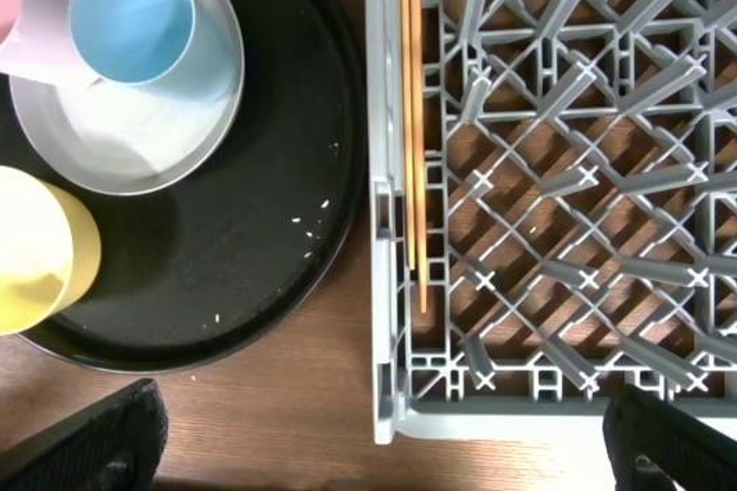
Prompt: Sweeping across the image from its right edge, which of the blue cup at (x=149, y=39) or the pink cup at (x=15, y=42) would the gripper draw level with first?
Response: the blue cup

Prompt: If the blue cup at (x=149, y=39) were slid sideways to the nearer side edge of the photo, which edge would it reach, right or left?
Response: left

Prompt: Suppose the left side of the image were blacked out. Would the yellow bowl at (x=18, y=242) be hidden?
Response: yes

